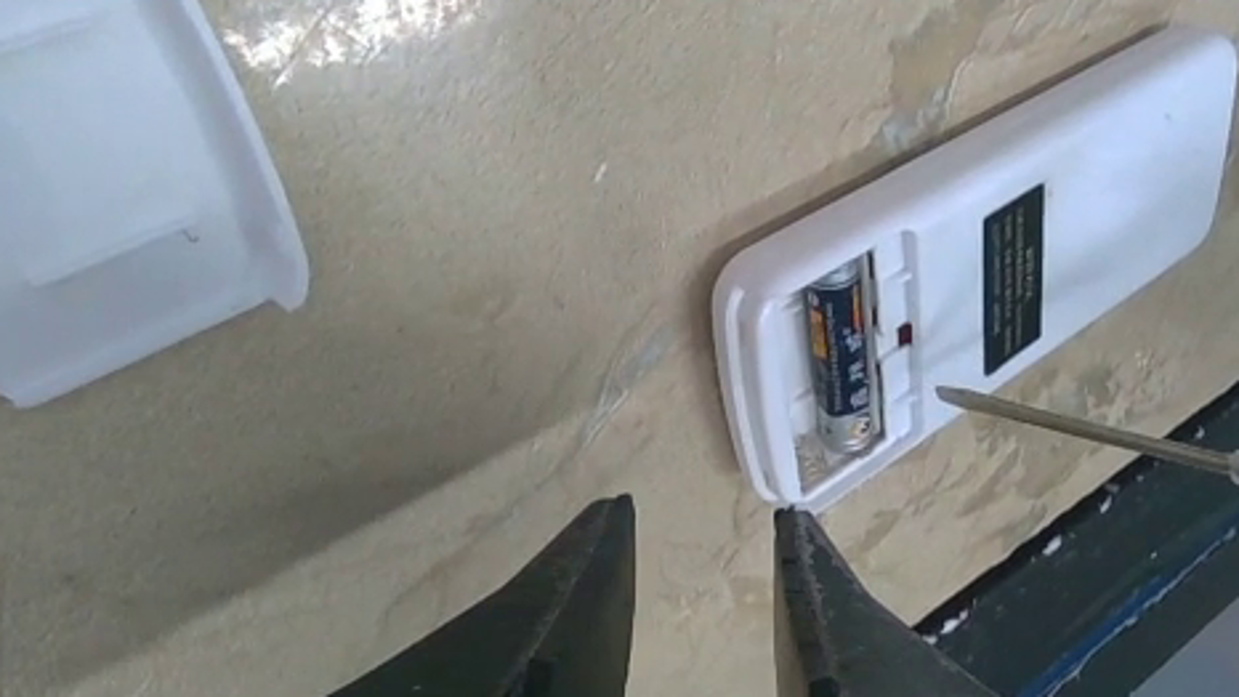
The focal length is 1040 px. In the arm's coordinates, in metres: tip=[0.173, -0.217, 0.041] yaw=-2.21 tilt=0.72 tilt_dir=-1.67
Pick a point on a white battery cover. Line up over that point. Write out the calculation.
White battery cover: pixel (65, 131)
Going straight down, the gripper lands at: (589, 424)
Gap right in the picture ≈ -0.060 m
Gap up in the picture ≈ 0.060 m
Picture right, in the arm's axes = (cos(yaw), sin(yaw)) = (cos(-2.21), sin(-2.21)) = (-0.597, -0.803)
Picture up, in the arm's axes = (-sin(yaw), cos(yaw)) = (0.803, -0.597)
Move = gap right * picture right + gap up * picture up = -0.060 * (-0.597, -0.803) + 0.060 * (0.803, -0.597) = (0.084, 0.012) m
Target = tip + move = (0.173, -0.217) + (0.084, 0.012) = (0.257, -0.205) m
Length of the move = sqrt(0.084^2 + 0.012^2) = 0.085 m
Lined up before the move (within 0.02 m)? 0.085 >= 0.02, so no
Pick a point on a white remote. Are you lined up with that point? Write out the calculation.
White remote: pixel (1022, 251)
Going straight down, the gripper lands at: (589, 424)
Gap right in the picture ≈ 0.080 m
Gap up in the picture ≈ 0.018 m
Picture right, in the arm's axes = (cos(yaw), sin(yaw)) = (cos(-2.21), sin(-2.21)) = (-0.597, -0.803)
Picture up, in the arm's axes = (-sin(yaw), cos(yaw)) = (0.803, -0.597)
Move = gap right * picture right + gap up * picture up = 0.080 * (-0.597, -0.803) + 0.018 * (0.803, -0.597) = (-0.033, -0.075) m
Target = tip + move = (0.173, -0.217) + (-0.033, -0.075) = (0.140, -0.292) m
Length of the move = sqrt((-0.033)^2 + (-0.075)^2) = 0.082 m
Lined up (within 0.02 m)? 0.082 >= 0.02, so no
